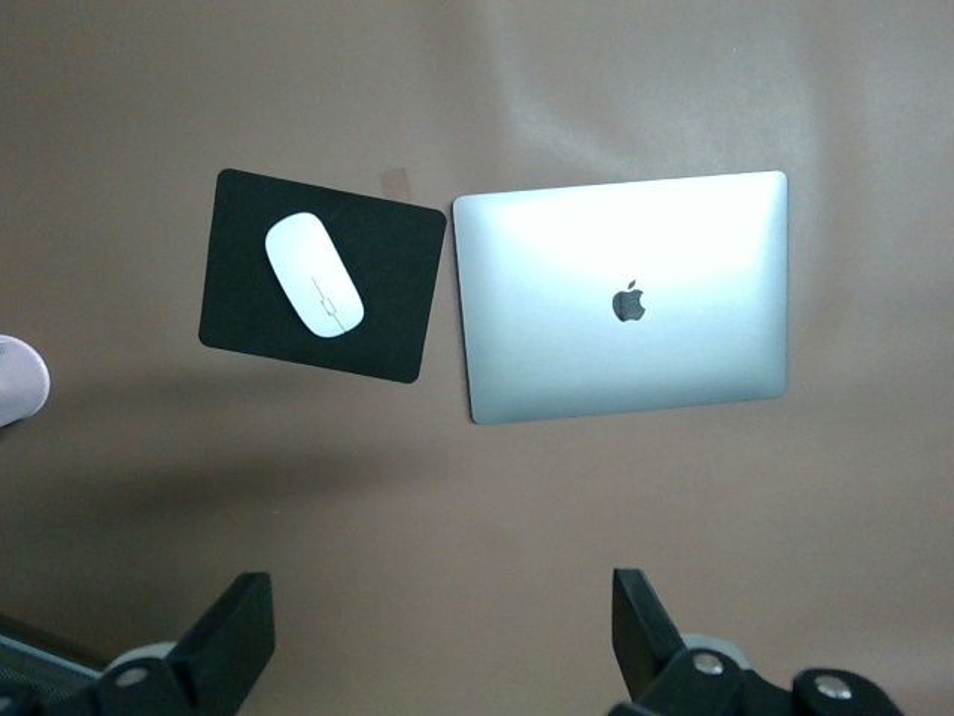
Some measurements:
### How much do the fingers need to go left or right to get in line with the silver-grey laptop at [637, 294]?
right 153 millimetres

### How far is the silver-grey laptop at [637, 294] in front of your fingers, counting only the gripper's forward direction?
378 millimetres

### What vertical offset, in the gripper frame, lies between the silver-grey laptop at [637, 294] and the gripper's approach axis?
up 94 millimetres

